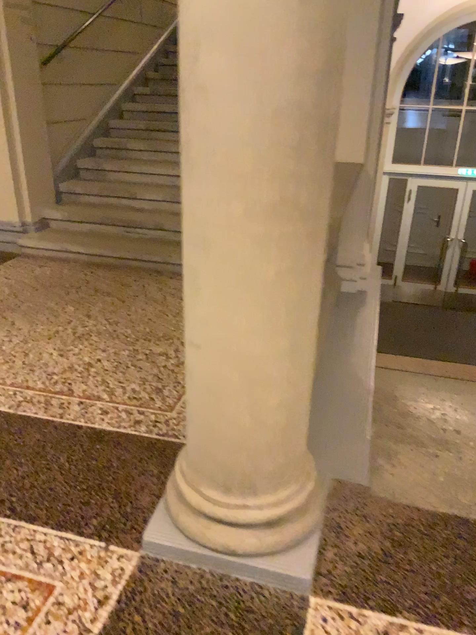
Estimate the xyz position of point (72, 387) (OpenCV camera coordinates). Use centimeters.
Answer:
(-79, 37, 255)

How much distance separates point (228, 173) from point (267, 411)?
0.63m

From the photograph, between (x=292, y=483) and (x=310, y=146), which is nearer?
(x=310, y=146)

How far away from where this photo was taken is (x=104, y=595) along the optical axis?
152cm

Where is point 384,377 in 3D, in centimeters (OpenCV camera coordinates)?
(130, 59, 468)

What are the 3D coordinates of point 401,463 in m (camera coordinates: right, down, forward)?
(0.65, 0.61, 2.11)

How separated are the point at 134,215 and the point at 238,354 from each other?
327cm

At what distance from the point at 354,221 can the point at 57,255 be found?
7.71 ft

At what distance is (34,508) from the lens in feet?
5.96

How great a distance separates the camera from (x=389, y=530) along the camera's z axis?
5.80 feet

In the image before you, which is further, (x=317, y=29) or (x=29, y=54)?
(x=29, y=54)

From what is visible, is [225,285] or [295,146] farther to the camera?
[225,285]

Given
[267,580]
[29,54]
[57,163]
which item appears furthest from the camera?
[57,163]

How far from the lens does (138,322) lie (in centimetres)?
322

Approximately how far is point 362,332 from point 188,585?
6.30ft

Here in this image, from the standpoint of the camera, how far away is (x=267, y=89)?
1.11m

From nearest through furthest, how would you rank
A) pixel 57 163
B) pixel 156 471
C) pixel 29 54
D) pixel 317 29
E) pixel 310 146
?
pixel 317 29
pixel 310 146
pixel 156 471
pixel 29 54
pixel 57 163

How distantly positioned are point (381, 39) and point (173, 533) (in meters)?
2.99

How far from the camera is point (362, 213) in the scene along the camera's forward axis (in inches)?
142

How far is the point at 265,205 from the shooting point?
1209mm

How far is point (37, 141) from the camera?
4.23 meters

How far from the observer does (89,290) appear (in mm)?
3703

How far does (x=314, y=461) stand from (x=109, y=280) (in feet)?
7.74
